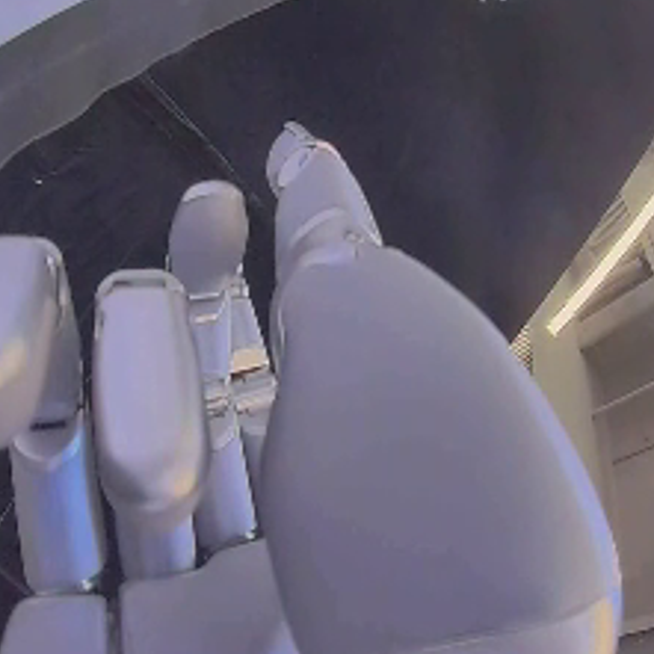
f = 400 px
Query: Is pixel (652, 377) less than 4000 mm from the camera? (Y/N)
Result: Y
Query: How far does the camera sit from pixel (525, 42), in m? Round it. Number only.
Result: 0.95
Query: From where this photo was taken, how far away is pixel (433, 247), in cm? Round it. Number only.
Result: 133
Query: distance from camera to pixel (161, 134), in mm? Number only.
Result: 914
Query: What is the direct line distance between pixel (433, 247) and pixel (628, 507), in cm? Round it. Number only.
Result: 235
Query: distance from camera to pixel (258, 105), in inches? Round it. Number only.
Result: 42
